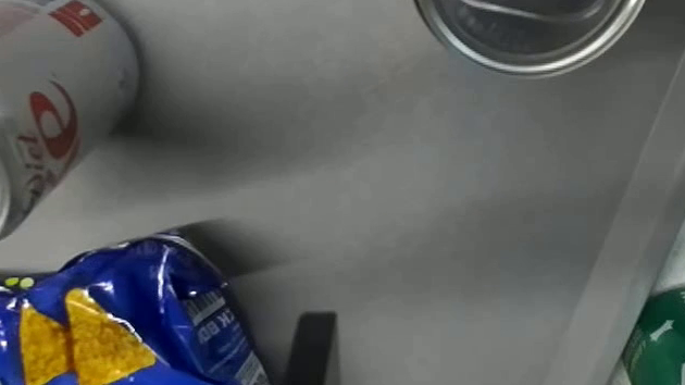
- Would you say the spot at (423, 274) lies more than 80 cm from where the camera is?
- No.
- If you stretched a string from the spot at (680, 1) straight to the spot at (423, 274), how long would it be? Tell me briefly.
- Best guess: 14.4 cm.
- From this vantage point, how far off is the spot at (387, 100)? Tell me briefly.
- Roughly 30.3 cm from the viewpoint.
